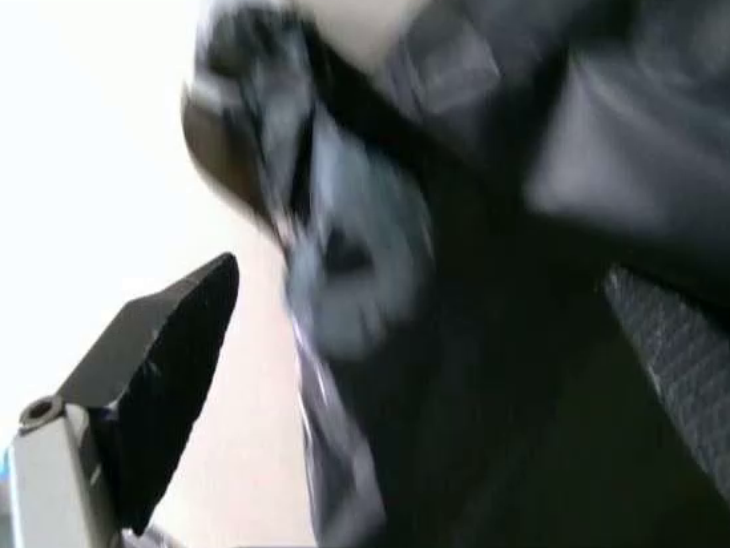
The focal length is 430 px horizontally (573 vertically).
Operator: Is it the spot at (129, 89) or the spot at (194, 13) that's closer to the camera?
(A) the spot at (129, 89)
(B) the spot at (194, 13)
Robot: (B)
Operator: Is the spot at (57, 3) nearer the camera than the spot at (138, 189), or is it the reverse?
(A) the spot at (57, 3)
(B) the spot at (138, 189)
Robot: (A)
Operator: Depth of the spot at (189, 194) minus depth of the spot at (267, 136)?
(A) 7.6cm
(B) 15.4cm
Robot: (B)
Operator: Camera distance of the spot at (274, 305)?
(A) 82.7cm
(B) 52.9cm
(C) 33.8cm
(D) 21.6cm
Robot: (C)
